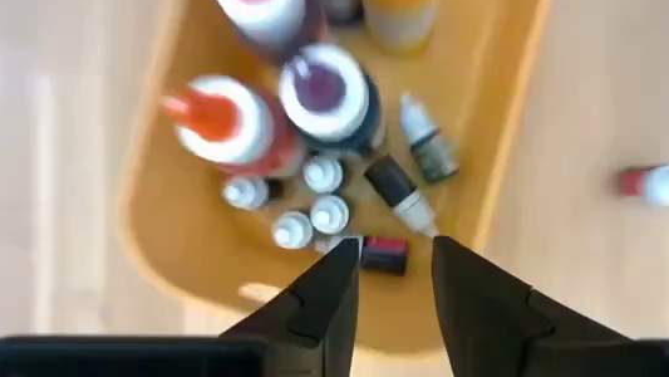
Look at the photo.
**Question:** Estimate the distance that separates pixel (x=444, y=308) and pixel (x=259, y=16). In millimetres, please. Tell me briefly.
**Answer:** Around 102 mm.

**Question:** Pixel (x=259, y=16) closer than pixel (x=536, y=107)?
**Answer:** Yes

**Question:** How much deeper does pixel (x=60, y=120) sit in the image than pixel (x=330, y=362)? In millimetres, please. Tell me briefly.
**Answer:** Pixel (x=60, y=120) is farther by 181 mm.

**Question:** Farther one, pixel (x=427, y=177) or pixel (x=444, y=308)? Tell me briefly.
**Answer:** Pixel (x=427, y=177) is deeper.

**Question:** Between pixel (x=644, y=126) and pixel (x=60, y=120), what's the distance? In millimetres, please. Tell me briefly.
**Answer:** About 319 mm, straight-line.

